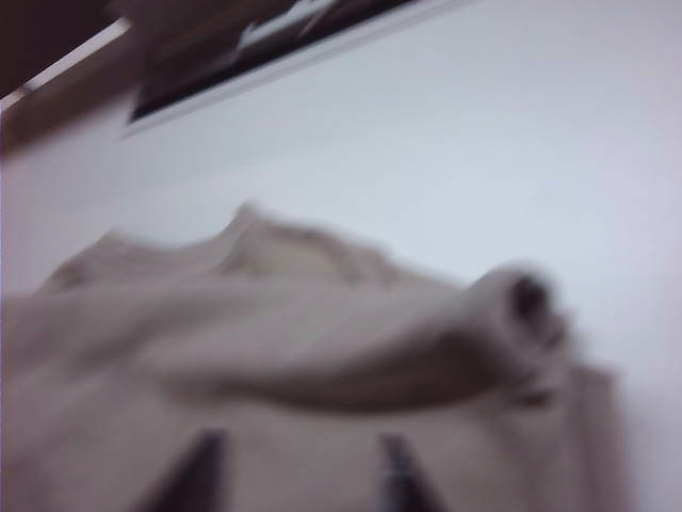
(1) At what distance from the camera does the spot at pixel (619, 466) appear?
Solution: 6.2 inches
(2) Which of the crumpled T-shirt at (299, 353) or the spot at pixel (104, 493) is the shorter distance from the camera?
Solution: the crumpled T-shirt at (299, 353)
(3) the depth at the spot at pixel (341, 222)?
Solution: 10.5 inches
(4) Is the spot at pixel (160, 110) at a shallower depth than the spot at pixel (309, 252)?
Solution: no
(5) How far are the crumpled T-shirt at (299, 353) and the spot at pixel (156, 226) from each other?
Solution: 7.7 inches
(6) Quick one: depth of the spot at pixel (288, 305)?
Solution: 10.5 inches
